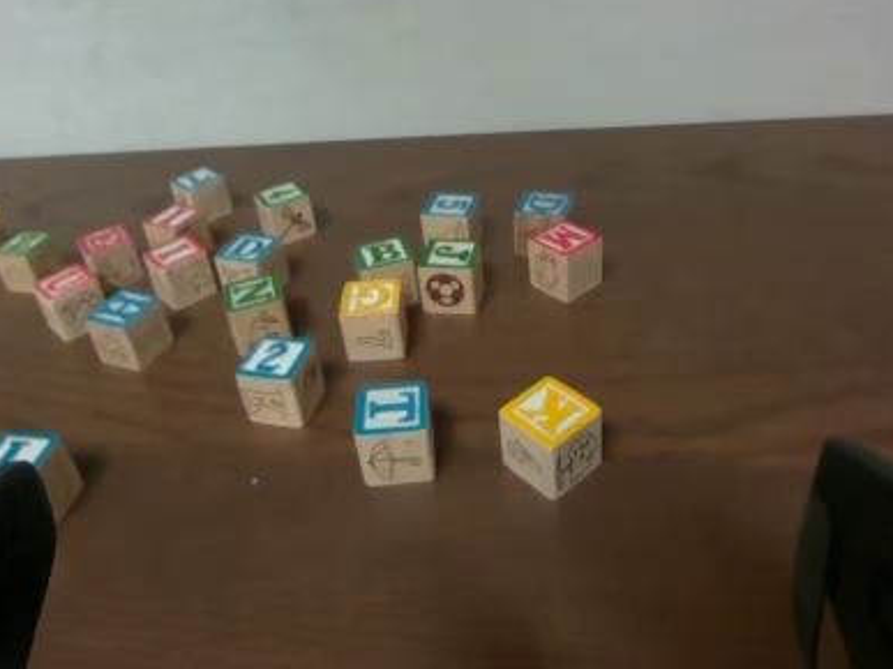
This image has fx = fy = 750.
Sighting down the gripper, is the blue-faced cube at pixel <391, 414> within 5 centimeters of that line? Return JSON.
Answer:
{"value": false}
How far forward of the tool tip is the blue-edged cube at pixel <130, 331>, along the tool axis in cm? Return JSON.
Answer:
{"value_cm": 26.5}
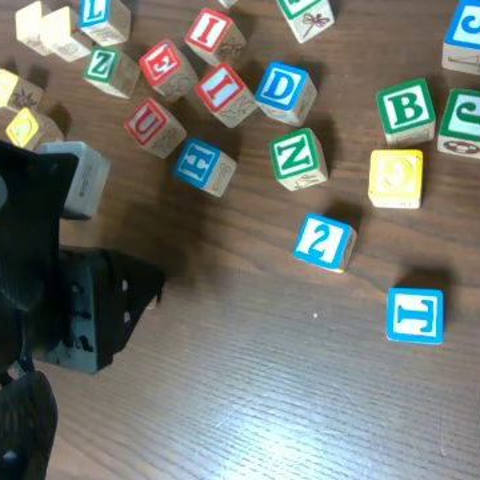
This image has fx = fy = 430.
How far forward of the tool tip is the blue-edged cube at pixel <415, 304>, along the tool axis in cm? Return JSON.
Answer:
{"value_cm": 13.7}
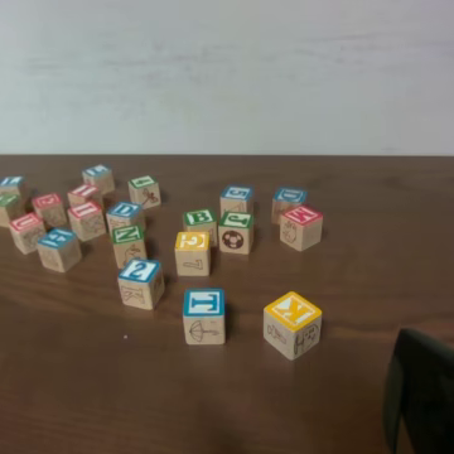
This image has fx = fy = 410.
How far forward of the tool tip is the blue-faced cube at pixel <202, 313>, along the tool axis in cm? Return JSON.
Answer:
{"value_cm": 17.4}
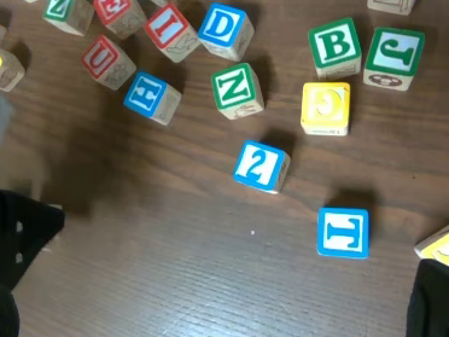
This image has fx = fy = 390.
How far forward of the tool tip is the blue-faced cube at pixel <262, 160>, along the tool axis in cm? Return JSON.
Answer:
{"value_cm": 17.5}
